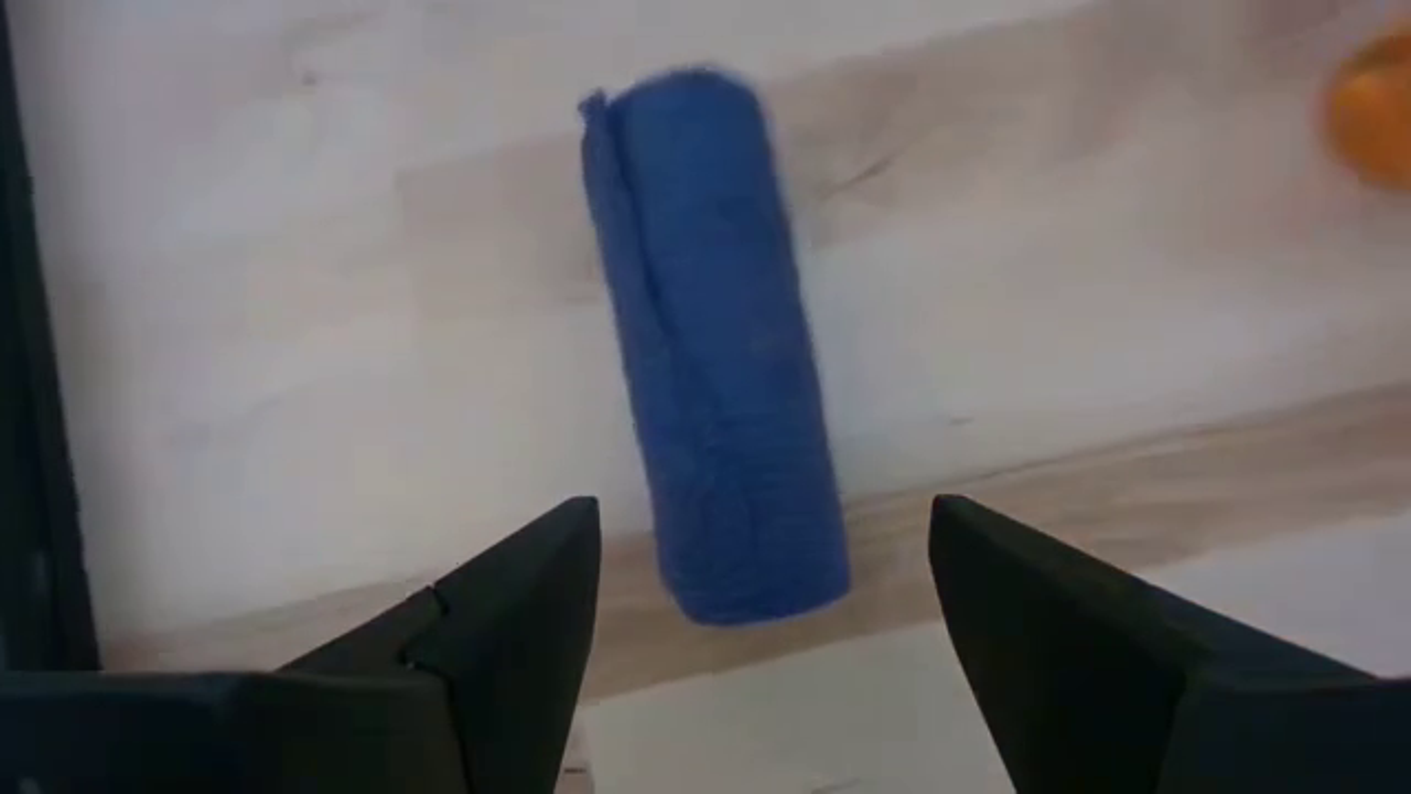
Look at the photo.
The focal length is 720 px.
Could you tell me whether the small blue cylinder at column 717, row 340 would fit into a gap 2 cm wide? No
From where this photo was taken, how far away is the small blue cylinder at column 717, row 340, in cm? 13.9 cm
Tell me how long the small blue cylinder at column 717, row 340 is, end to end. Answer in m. 0.109 m
